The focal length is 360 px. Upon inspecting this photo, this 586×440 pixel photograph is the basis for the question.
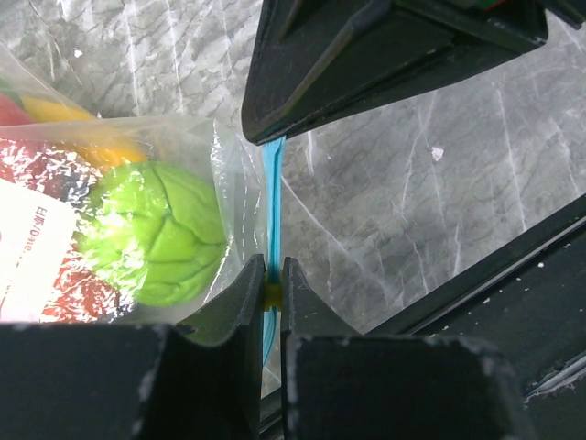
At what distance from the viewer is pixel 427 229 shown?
0.749 ft

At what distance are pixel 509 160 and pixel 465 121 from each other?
0.124ft

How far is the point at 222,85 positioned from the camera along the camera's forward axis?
233mm

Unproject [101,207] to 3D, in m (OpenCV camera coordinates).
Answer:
(-0.074, -0.006, 0.138)

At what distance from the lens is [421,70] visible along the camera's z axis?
0.085m

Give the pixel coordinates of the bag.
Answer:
(233,156)

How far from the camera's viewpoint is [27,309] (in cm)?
13.6

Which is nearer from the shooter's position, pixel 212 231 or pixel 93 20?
pixel 212 231

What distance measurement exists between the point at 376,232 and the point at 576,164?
13.6 centimetres

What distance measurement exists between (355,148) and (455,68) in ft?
0.478

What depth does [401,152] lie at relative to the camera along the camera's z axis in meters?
0.230

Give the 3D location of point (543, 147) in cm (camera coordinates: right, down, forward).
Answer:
(16.2, -4.8, 22.9)

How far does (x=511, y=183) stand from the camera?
0.749 ft

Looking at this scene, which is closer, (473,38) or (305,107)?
(473,38)

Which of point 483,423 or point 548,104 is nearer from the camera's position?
point 483,423

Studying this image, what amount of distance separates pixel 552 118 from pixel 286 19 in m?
0.217

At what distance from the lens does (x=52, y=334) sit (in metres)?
0.033

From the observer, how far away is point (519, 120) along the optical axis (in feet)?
0.752
